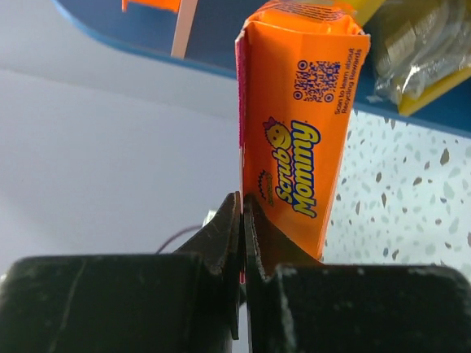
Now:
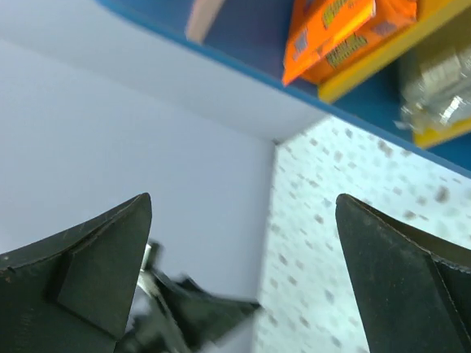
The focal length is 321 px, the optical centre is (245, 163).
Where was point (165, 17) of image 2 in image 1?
[152, 42]
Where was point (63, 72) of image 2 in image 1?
[87, 97]
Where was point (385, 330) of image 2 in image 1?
on the gripper
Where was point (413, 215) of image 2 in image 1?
[421, 180]
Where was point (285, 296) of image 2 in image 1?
hidden
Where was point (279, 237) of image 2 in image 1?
hidden
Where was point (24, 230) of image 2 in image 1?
[75, 241]
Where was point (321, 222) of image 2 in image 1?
[340, 199]
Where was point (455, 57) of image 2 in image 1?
[411, 30]
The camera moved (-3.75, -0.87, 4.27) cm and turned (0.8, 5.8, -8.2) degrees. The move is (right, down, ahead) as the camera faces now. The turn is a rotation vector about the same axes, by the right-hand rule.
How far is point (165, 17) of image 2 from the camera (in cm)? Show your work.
In image 1: (152, 42)
Lens distortion: small
Without the rotation = (152, 42) rotated by (-0.8, -5.8, 8.2) degrees = (135, 29)
Disparity in x = 135 − 165 = -30 px
Pixels from centre = 135 − 245 = -110 px
Depth = (focal length × move right − pixels from centre × move ahead) / disparity = (321 × (-3.75) − (-110) × 4.27) / (-30) = (-1203.75 − (-469.7)) / (-30) = -734.05 / (-30) = 24.5 cm
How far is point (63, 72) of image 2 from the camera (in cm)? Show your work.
In image 1: (87, 97)
Lens distortion: small
Without the rotation = (87, 97) rotated by (-0.8, -5.8, 8.2) degrees = (57, 73)
Disparity in x = 57 − 63 = -6 px, too small to triangulate
Estimated depth ≈ 76.7 cm
